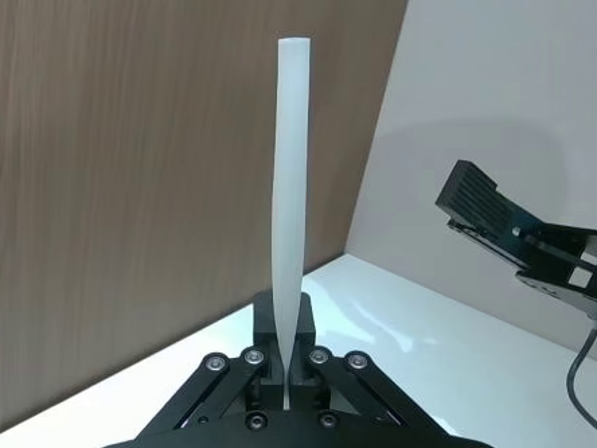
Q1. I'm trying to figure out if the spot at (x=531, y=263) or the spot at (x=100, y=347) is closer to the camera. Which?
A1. the spot at (x=531, y=263)

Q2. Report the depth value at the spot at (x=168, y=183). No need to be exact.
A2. 44 centimetres

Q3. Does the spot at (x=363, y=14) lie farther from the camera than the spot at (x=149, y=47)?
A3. yes

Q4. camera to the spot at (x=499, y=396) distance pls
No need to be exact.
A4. 59 centimetres

